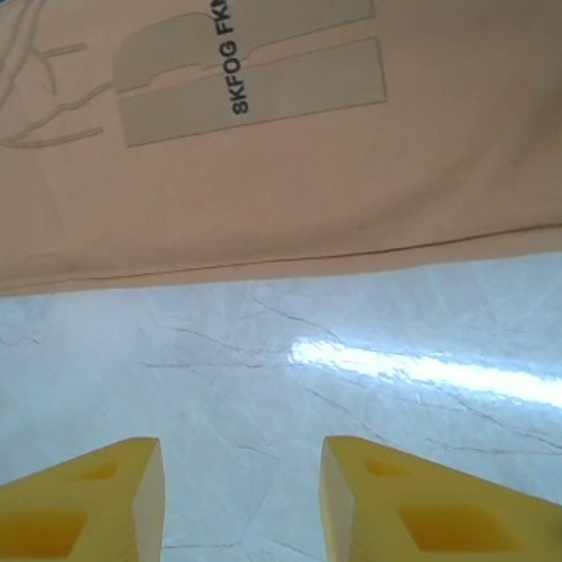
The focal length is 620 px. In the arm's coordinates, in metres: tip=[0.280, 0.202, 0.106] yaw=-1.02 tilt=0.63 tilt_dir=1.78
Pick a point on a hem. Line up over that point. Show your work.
Hem: pixel (441, 250)
Where the gripper would land: (436, 287)
Offset right in the image ≈ 0.000 m
Offset up in the image ≈ 0.010 m
Image right, in the arm's axes = (cos(yaw), sin(yaw)) = (cos(-1.02), sin(-1.02)) = (0.523, -0.852)
Image up, in the arm's axes = (-sin(yaw), cos(yaw)) = (0.852, 0.523)
Move = offset right · image right + offset up · image up = 0.000 · (0.523, -0.852) + 0.010 · (0.852, 0.523) = (0.009, 0.005) m
Target = tip + move = (0.280, 0.202) + (0.009, 0.005) = (0.289, 0.207) m
Distance to move = √(0.009² + 0.005²) = 0.010 m
Lined up before moving (within 0.02 m)? 0.010 < 0.02, so yes
